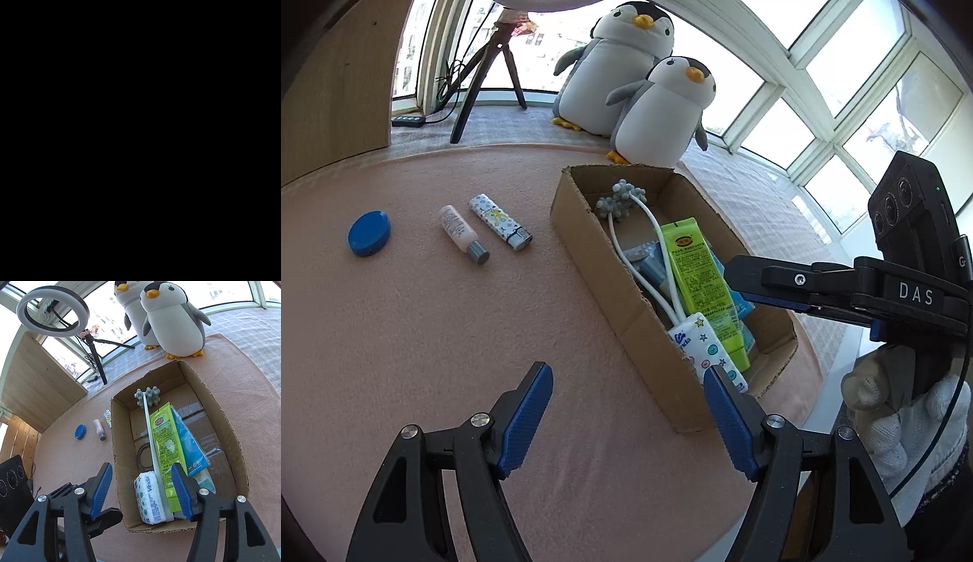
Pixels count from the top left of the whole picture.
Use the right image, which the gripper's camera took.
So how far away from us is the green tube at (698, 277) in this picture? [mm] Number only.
237
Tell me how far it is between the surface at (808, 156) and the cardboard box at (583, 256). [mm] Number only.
1516
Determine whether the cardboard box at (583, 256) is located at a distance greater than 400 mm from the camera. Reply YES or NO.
NO
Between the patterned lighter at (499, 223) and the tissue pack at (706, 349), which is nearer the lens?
tissue pack
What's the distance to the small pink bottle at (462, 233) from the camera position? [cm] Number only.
19.5
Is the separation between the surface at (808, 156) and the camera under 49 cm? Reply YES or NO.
NO
